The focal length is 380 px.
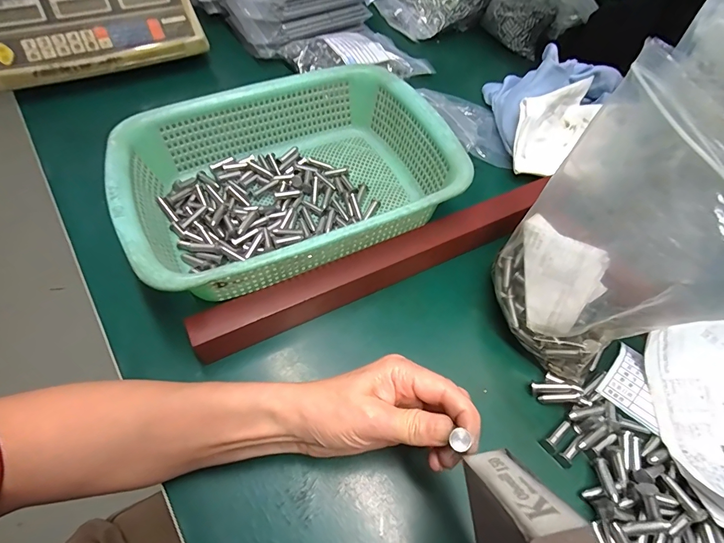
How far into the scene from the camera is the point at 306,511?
260 mm

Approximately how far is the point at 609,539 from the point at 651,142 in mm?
261

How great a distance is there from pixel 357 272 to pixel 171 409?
0.168 meters

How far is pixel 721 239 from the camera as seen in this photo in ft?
0.610

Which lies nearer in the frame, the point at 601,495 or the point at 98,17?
the point at 601,495

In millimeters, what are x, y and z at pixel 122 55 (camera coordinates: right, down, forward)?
(-304, -274, 485)

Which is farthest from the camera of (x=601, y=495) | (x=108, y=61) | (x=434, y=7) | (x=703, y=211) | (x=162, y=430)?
(x=434, y=7)

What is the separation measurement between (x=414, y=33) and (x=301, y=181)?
38.7cm

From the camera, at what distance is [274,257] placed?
0.918 feet

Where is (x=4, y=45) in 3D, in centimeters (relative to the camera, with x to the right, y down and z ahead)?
(-40.6, -25.7, 43.4)

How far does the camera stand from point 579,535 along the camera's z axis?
136 mm

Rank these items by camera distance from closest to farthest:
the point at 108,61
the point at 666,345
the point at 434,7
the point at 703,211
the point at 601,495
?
the point at 703,211 → the point at 601,495 → the point at 666,345 → the point at 108,61 → the point at 434,7

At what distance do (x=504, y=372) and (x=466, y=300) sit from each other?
7.4cm

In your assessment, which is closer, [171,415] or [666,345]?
[171,415]

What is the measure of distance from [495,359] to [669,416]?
131mm

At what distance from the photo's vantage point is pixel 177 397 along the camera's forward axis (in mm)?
248

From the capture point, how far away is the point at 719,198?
0.623ft

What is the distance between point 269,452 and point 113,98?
51.5 cm

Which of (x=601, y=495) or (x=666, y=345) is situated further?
(x=666, y=345)

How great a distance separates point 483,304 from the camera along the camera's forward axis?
36.4 centimetres

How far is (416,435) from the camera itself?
0.711ft

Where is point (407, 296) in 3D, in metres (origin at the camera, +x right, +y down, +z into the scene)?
(0.044, 0.024, 0.364)

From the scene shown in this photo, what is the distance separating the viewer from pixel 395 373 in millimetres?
235
